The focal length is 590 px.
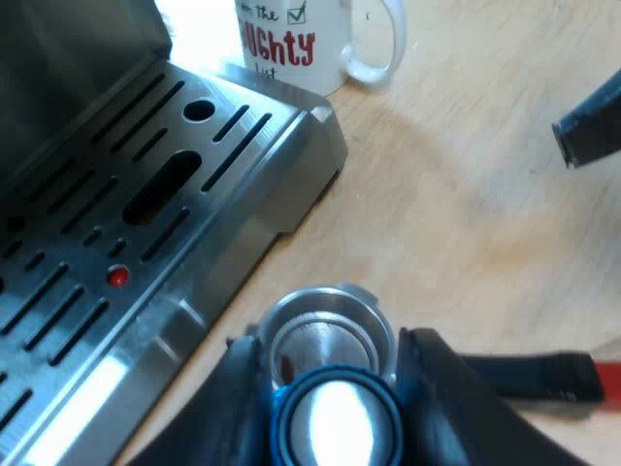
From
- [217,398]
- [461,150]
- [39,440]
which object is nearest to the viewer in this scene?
[217,398]

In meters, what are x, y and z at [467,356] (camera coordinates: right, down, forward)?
(0.070, 0.051, 0.276)

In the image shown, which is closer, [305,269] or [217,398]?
[217,398]

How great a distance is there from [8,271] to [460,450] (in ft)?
0.89

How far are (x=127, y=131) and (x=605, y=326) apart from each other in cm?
28.6

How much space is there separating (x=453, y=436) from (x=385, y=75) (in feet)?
1.20

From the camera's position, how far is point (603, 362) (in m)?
0.28

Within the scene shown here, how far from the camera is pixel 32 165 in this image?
0.33 meters

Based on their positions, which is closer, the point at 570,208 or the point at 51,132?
the point at 51,132

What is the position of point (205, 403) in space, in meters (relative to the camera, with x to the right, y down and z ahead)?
(-0.017, 0.023, 0.089)

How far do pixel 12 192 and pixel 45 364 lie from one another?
0.361 ft

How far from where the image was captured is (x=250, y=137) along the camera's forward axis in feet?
1.10

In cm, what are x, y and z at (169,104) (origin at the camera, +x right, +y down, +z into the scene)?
(-8.9, -8.6, 35.3)

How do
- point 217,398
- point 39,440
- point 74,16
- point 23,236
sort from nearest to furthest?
point 217,398, point 39,440, point 23,236, point 74,16

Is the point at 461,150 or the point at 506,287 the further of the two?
the point at 461,150

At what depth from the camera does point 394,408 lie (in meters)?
0.10

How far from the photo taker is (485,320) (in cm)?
32.2

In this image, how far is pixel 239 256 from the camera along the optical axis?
0.31 m

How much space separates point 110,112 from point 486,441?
0.33 m

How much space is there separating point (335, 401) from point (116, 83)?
316mm

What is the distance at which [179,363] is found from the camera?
29.0 cm

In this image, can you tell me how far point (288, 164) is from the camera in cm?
32.6

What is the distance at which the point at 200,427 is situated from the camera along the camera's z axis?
82 mm
